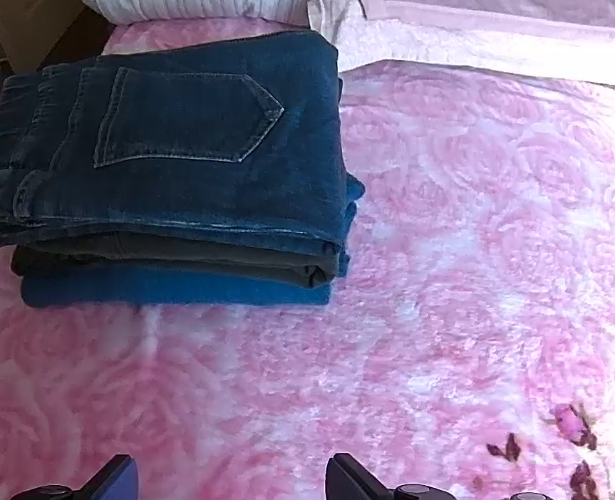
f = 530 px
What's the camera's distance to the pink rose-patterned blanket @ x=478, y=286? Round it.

Roughly 19 inches.

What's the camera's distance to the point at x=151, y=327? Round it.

Roughly 17 inches.

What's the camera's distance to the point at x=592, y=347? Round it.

Roughly 18 inches.

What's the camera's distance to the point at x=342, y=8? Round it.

Roughly 25 inches.

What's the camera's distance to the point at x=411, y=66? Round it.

Roughly 29 inches.

